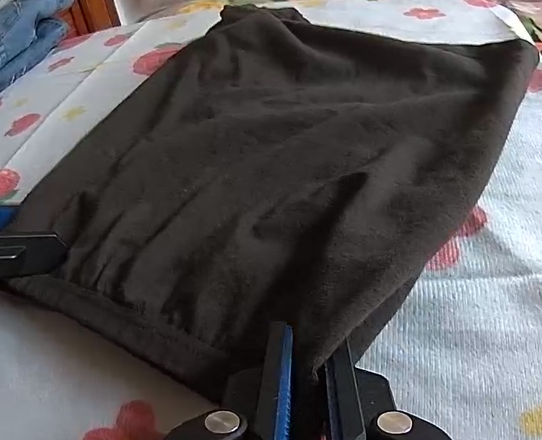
How far is the spot at <514, 159> to the flowery bed cover at <526, 309>?
[A] 8.9 cm [B] 18.4 cm
A
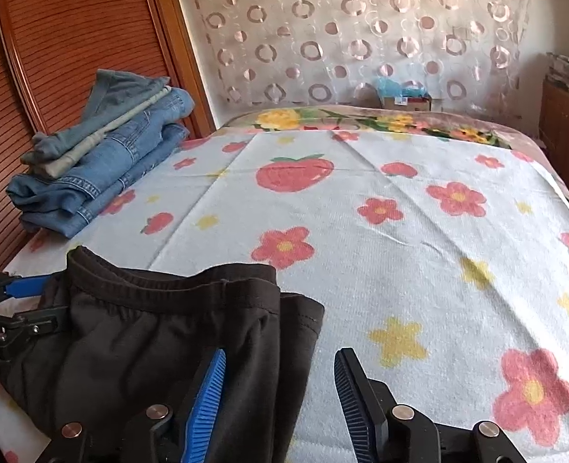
How far is the spot at <190, 243> to the flowery bed cover at <452, 259>?
[A] 19.8 cm [B] 78.2 cm [C] 155.4 cm [D] 39.4 cm
A
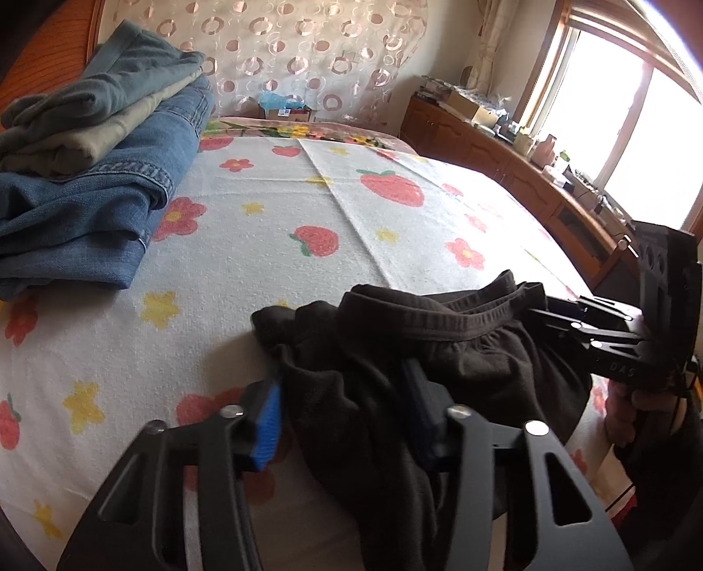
How far is the black pants at <438, 351> to the white flower-and-strawberry-printed bed cover at <246, 263>?
[A] 21.0 cm [B] 12.0 cm [C] 36.7 cm
B
